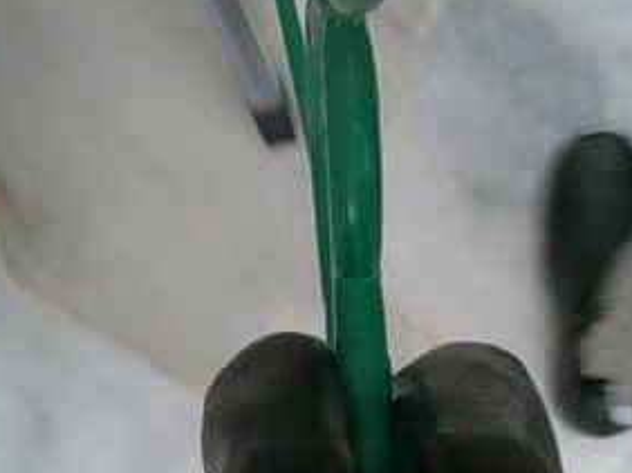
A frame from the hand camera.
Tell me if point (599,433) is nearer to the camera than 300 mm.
no
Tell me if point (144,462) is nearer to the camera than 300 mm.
no
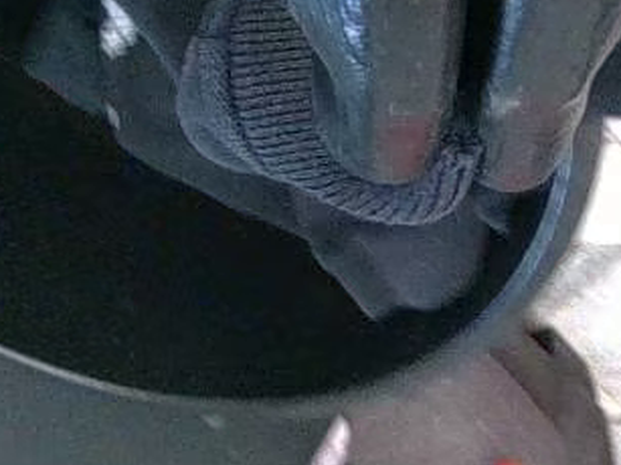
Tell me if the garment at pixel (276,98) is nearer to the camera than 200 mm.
yes
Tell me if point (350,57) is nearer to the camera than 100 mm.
yes
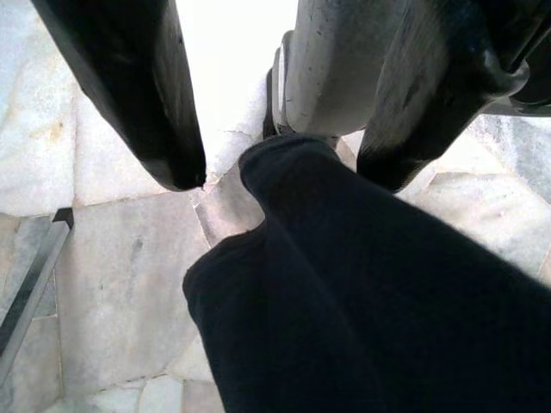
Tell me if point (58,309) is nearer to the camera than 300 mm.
no
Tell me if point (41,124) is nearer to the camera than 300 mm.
no
